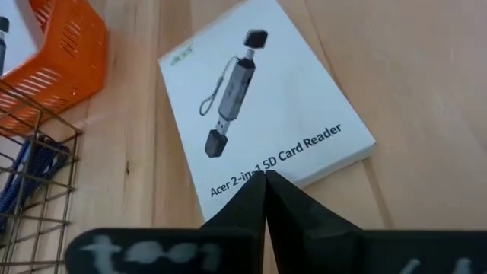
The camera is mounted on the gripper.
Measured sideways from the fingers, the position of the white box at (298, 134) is 0.5in to the right.
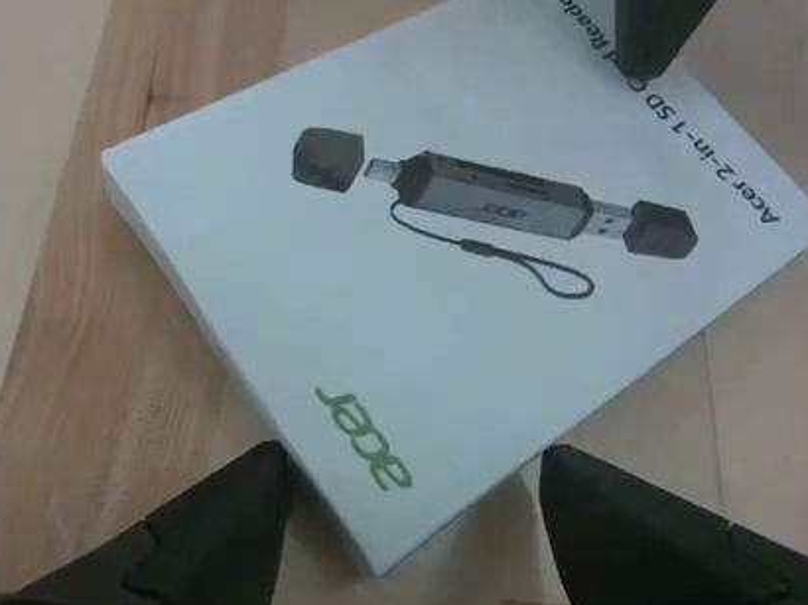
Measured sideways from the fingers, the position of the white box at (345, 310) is 0.5in to the left.
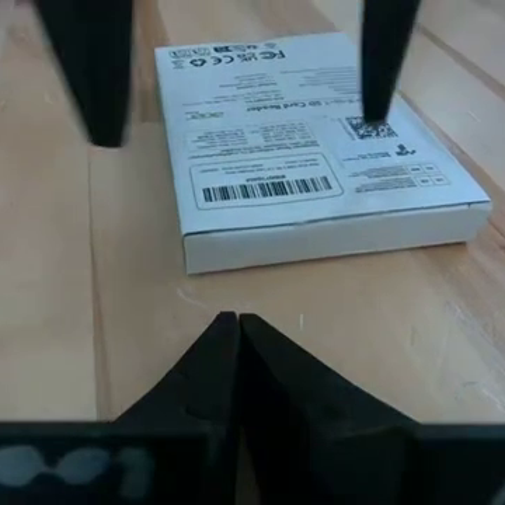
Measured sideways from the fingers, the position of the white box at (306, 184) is 0.9in to the right.
